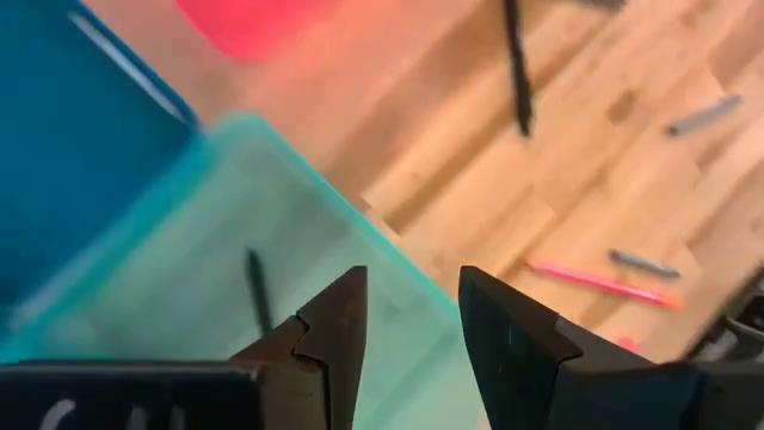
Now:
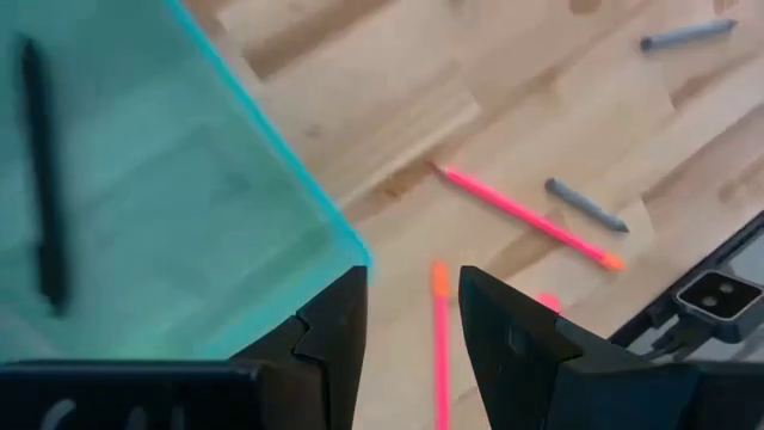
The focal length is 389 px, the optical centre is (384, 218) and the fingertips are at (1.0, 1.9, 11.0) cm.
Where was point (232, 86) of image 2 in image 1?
[379, 242]
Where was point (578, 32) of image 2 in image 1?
[619, 135]
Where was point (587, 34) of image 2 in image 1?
[626, 134]
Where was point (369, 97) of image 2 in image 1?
[472, 226]
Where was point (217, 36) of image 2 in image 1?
[366, 211]
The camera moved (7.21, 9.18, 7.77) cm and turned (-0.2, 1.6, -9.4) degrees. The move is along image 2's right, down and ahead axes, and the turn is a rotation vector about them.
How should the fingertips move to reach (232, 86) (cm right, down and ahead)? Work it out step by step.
Same point in image 1: (379, 242)
Lens distortion: small
Without the rotation = (379, 242) rotated by (0.2, -1.6, 9.4) degrees = (364, 239)
Shift in y = 239 - 86 = 153 px
Pixels from centre = 239 - 218 = 21 px
Depth = (focal length * move down - pixels from centre * move ahead) / shift = (389 * 9.18 - 21 * 7.77) / 153 = (3571.02 - 163.17) / 153 = 3407.85 / 153 = 22.3 cm
Right of the camera = (x - centre x) * depth / focal length = (232 - 384) * 22.3 / 389 = -8.7 cm
Down from the camera = (y - centre y) * depth / focal length = (86 - 218) * 22.3 / 389 = -7.6 cm
From the fingertips = (right, down, depth) - fingertips = (-8.7, -7.6, 22.3) - (1.0, 1.9, 11.0) = (-9.7, -9.5, 11.3) cm
Would the fingertips close on that exact spot? no
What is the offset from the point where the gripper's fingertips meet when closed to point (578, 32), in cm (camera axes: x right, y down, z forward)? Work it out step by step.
Same point in image 1: (619, 135)
Lens distortion: small
Without the rotation = (619, 135) rotated by (0.2, -1.6, 9.4) degrees = (615, 173)
Shift in y = 173 - 32 = 141 px
Pixels from centre = 173 - 218 = -45 px
Depth = (focal length * move down - pixels from centre * move ahead) / shift = (389 * 9.18 - (-45) * 7.77) / 141 = (3571.02 - (-349.65)) / 141 = 3920.67 / 141 = 27.8 cm
Right of the camera ≈ 14.1 cm
Down from the camera ≈ -13.5 cm
From the fingertips = (right, down, depth) - fingertips = (14.1, -13.5, 27.8) - (1.0, 1.9, 11.0) = (13.1, -15.4, 16.8) cm
Would the fingertips close on that exact spot? no
